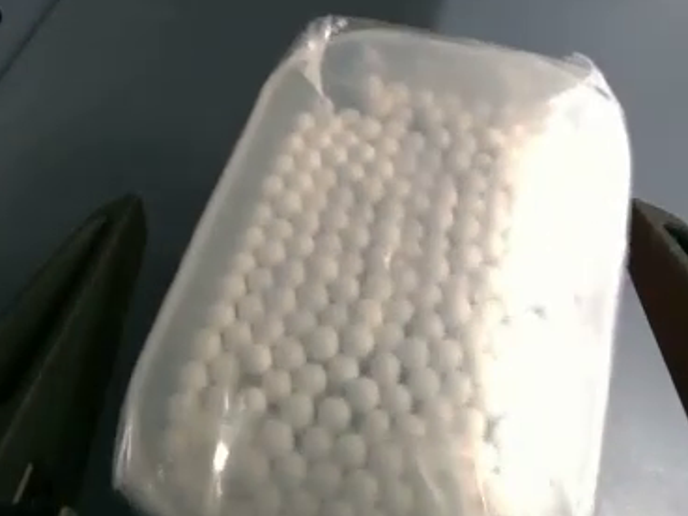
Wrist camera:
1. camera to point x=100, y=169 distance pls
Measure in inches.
Point x=100, y=169 sits about 7.9 inches away.
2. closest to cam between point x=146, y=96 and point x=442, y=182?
Point x=442, y=182 is nearer.
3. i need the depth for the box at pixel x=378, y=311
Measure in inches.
About 3.3 inches.
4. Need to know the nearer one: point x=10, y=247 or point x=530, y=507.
Pretty sure it's point x=530, y=507.
